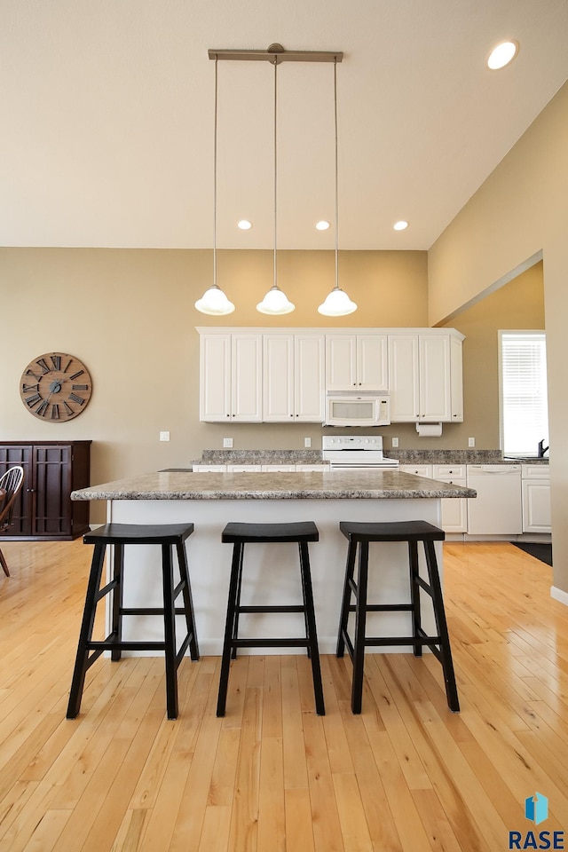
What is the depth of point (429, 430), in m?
4.758
